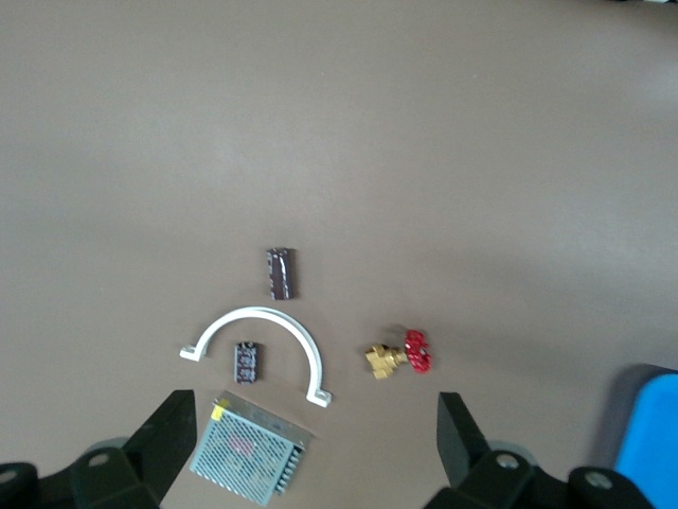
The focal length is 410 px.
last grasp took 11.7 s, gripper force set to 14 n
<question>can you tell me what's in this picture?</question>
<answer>a robot gripper's two black fingers frame a grey-beige surface holding a white curved handle, two dark cylindrical parts, a brass valve with a red knob, a perforated metal box and, at the right edge, something bright blue.</answer>
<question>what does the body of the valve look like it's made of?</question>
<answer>it looks like brass.</answer>
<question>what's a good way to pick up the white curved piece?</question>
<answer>grip it across the middle of the arch, where it's narrow and easy to pinch.</answer>
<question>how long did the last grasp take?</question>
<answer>11.7 seconds</answer>
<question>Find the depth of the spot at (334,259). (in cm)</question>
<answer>51.1 cm</answer>
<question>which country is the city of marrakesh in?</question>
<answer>marrakesh is in morocco.</answer>
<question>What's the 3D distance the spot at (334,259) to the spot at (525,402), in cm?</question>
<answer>29.7 cm</answer>
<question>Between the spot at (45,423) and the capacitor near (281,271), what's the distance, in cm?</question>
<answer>42.2 cm</answer>
